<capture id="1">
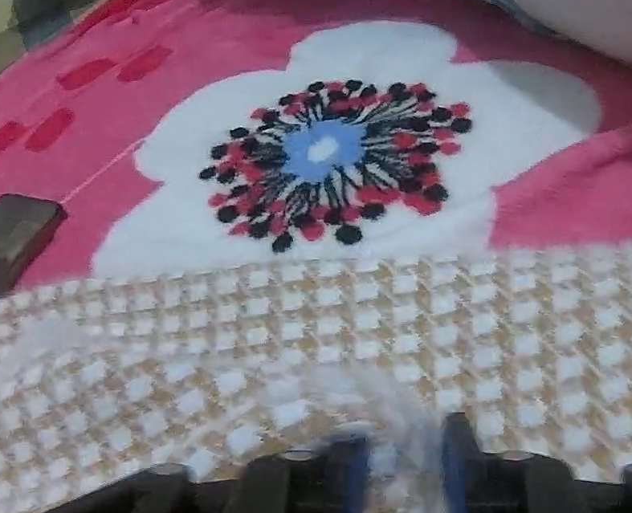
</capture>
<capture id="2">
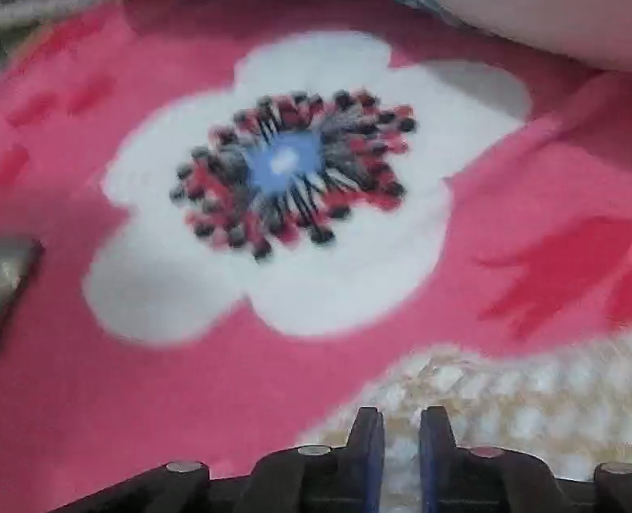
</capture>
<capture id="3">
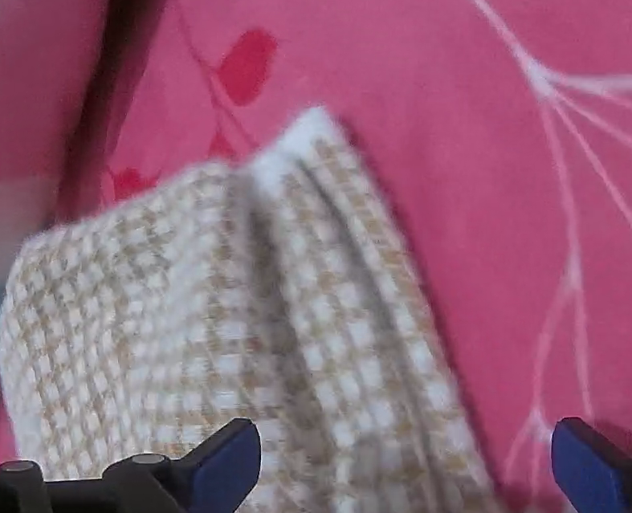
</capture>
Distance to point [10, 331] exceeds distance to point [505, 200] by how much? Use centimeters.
9.5 cm.
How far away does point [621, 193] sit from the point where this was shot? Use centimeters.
15.9 cm.
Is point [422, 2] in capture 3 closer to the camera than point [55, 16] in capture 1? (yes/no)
Yes.
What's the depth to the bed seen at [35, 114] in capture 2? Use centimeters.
52.3 cm.
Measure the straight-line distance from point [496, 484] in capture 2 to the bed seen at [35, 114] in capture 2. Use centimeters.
54.9 cm.
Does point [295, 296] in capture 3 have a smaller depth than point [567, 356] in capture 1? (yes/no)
No.
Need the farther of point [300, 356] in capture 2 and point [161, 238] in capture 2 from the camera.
Point [161, 238] in capture 2.
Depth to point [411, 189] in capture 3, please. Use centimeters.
22.3 cm.
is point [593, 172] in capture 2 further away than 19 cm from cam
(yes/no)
Yes.
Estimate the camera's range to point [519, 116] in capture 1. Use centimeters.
25.5 cm.
